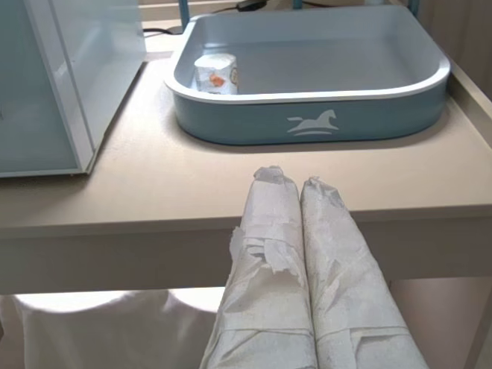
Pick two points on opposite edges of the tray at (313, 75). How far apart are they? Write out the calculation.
Real size: about 32.8 cm
Endpoints: (165, 83), (449, 68)
Size in pixels = sqrt((449 - 165)^2 + (83 - 68)^2) = 284 px
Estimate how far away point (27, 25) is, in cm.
41.8
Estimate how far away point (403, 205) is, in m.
0.458
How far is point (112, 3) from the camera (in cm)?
62.8
